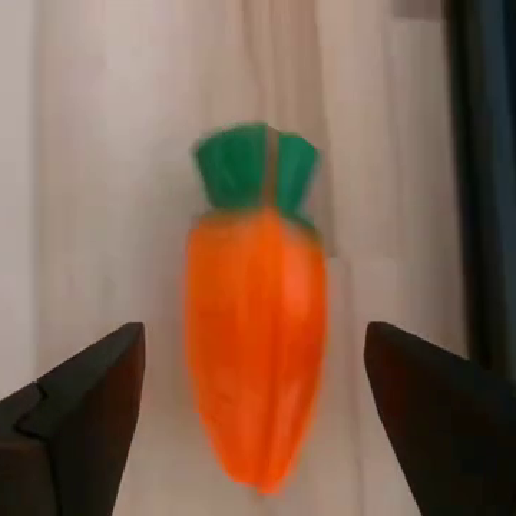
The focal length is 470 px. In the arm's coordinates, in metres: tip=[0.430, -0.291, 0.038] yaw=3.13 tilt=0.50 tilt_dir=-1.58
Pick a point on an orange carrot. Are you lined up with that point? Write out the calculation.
Orange carrot: at (255, 351)
Spot straight below the gripper: (263, 340)
Gap right in the picture ≈ -0.002 m
Gap up in the picture ≈ -0.002 m
Picture right, in the arm's axes = (cos(yaw), sin(yaw)) = (cos(3.13), sin(3.13)) = (-1.000, 0.012)
Picture up, in the arm's axes = (-sin(yaw), cos(yaw)) = (-0.012, -1.000)
Move = gap right × picture right + gap up × picture up = -0.002 × (-1.000, 0.012) + (-0.002) × (-0.012, -1.000) = (0.002, 0.002) m
New position = tip + move = (0.430, -0.291) + (0.002, 0.002) = (0.432, -0.289) m
Length of the move = √(0.002² + 0.002²) = 0.003 m
Lined up (within 0.02 m)? 0.003 < 0.02, so yes
